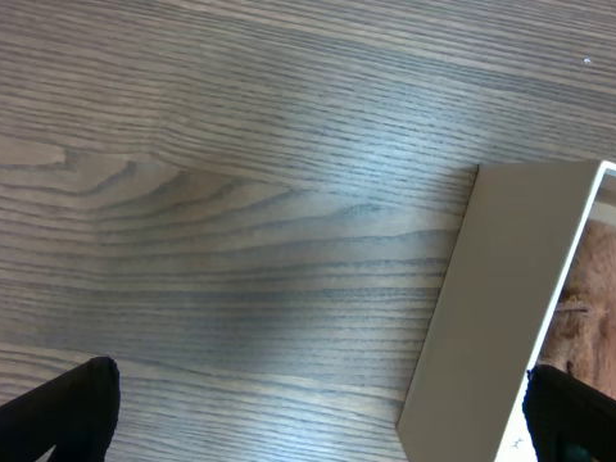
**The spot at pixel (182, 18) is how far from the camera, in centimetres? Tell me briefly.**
The depth of the spot at pixel (182, 18) is 23.7 centimetres.

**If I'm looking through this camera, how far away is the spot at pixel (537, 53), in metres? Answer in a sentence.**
From where the picture was taken, the spot at pixel (537, 53) is about 0.246 metres away.

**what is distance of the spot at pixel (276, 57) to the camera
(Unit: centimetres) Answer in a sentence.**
In this image, the depth of the spot at pixel (276, 57) is roughly 24.1 centimetres.

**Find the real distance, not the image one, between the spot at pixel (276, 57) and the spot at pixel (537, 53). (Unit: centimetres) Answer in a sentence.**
The Euclidean distance from the spot at pixel (276, 57) to the spot at pixel (537, 53) measures 15.8 centimetres.

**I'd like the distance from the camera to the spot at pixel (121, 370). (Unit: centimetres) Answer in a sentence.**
The spot at pixel (121, 370) lies at roughly 26.4 centimetres from the camera.

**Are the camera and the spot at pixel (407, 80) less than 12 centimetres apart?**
no

